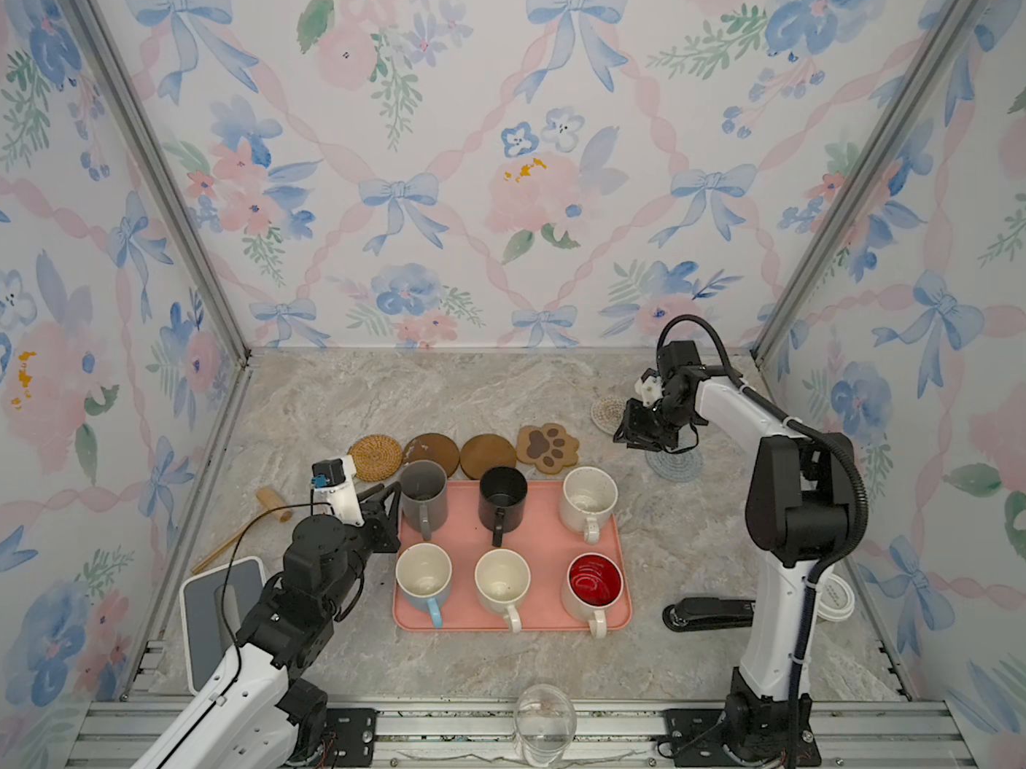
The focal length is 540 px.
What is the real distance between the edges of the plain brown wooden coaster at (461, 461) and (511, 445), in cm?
10.3
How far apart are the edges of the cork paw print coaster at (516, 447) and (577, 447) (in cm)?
12.0
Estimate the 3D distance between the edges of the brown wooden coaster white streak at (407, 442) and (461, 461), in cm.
11.3
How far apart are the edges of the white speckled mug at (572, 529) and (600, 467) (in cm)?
11.3
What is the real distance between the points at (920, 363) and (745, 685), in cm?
55.9
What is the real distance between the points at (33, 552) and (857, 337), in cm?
129.6
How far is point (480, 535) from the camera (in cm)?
95.8
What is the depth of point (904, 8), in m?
0.77
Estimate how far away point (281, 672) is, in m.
0.55
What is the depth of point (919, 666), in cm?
83.4
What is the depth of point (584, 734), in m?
0.77
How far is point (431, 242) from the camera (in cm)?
106.1
